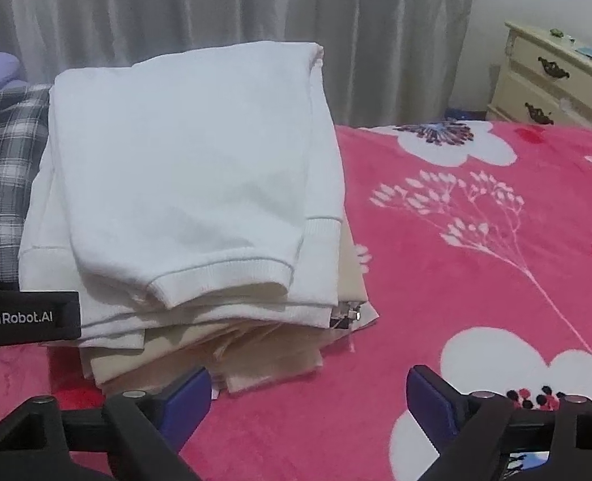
- the bed @ <512, 281> depth beyond the surface at <277, 176>: 0.115 m
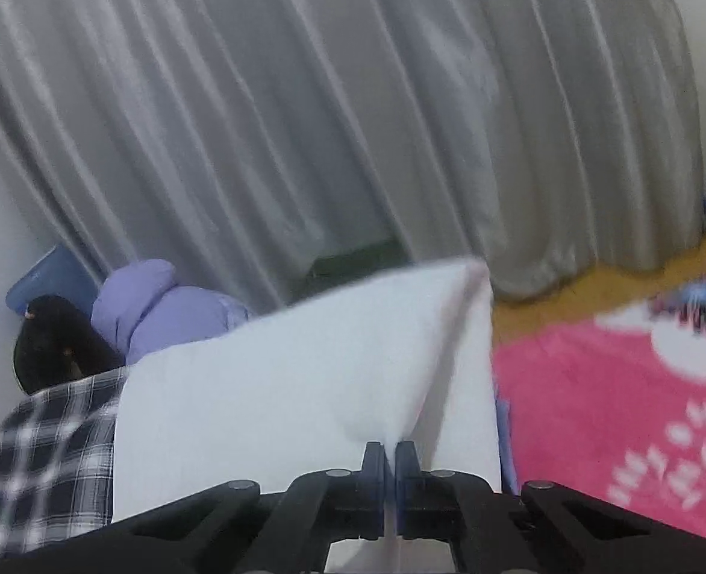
- the surface at <143, 336> depth beyond the quilt @ <694, 444>: 0.532 m
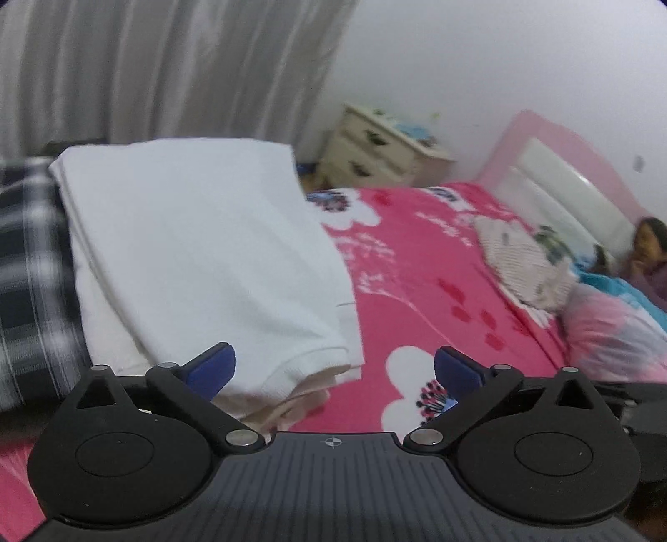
- the crumpled beige knit @ <525, 263> depth beyond the surface at <498, 294>: 0.112 m
